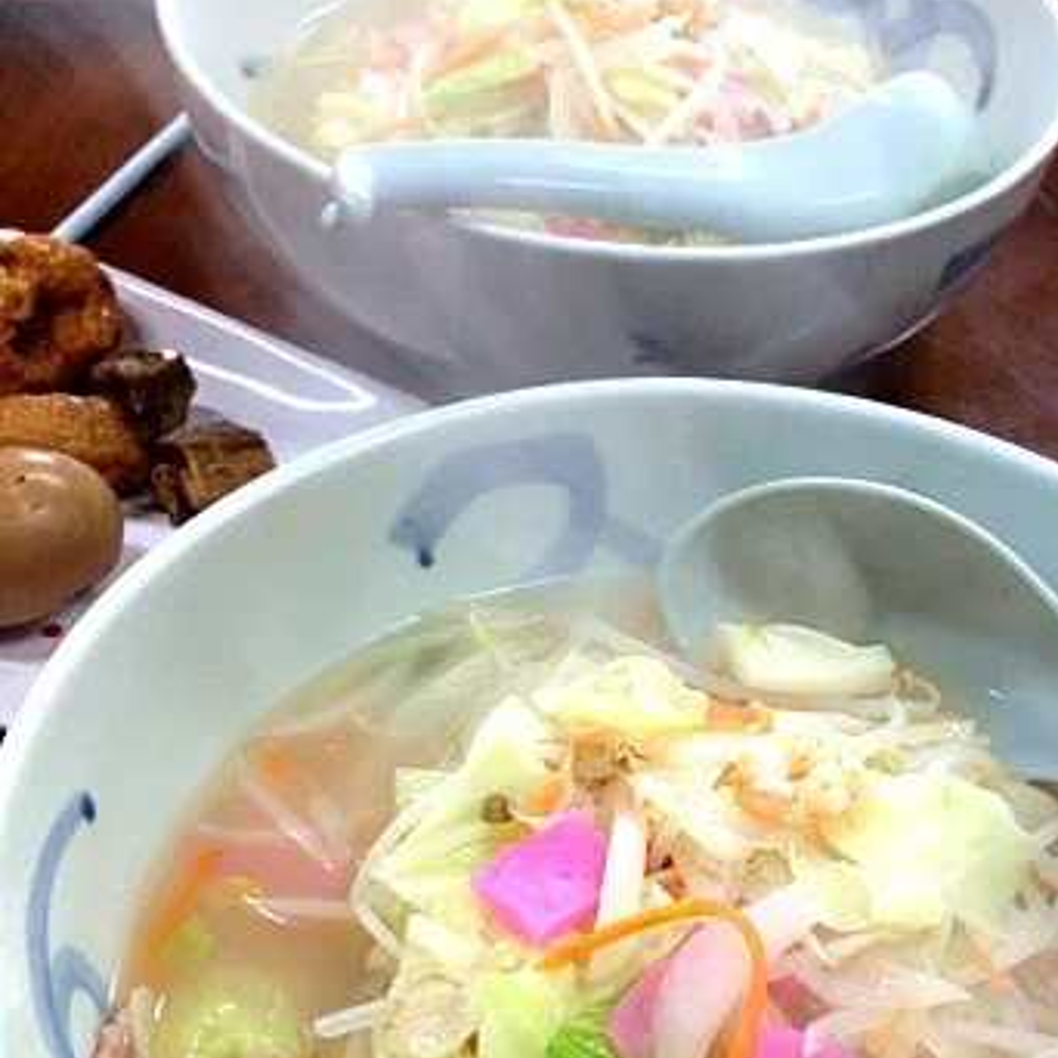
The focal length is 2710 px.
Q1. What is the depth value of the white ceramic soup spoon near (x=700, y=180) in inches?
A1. 23 inches

